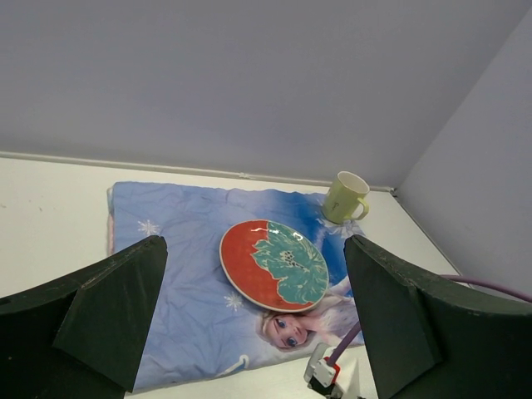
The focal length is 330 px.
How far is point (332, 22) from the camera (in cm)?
64.9
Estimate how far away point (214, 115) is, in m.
0.712
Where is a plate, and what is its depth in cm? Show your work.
Location: (272, 265)
Edge pixels: (221, 240), (324, 291)
Span in the image = √((324 − 221)² + (291 − 240)²) = 115 px
Actual span ≈ 21.0 cm
Distance from the camera = focal length × actual span / span in the image = 330 × 21.0 / 115 = 60.3 cm
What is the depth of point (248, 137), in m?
0.779
